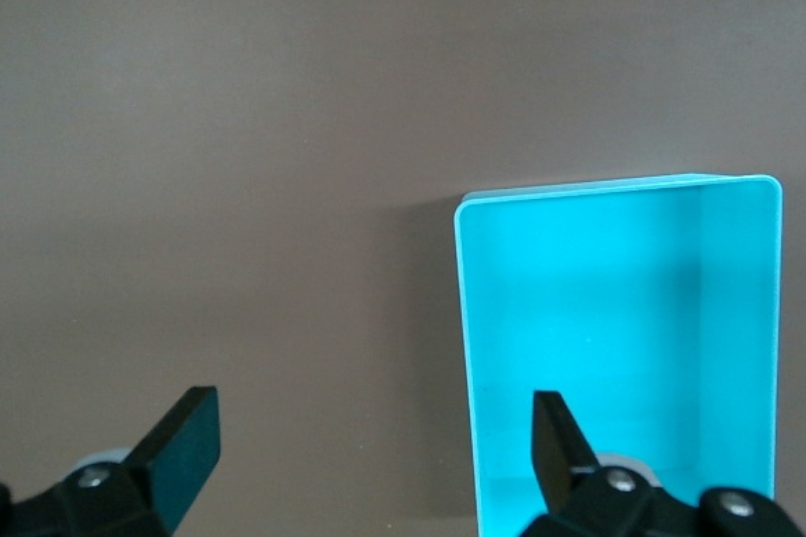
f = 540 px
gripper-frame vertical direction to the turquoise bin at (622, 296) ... Down.
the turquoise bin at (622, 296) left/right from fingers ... Right: 210 mm.
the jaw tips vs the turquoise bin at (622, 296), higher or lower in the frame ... Lower.
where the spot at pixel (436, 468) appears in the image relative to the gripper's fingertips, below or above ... Below.
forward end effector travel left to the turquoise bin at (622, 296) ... 334 mm.
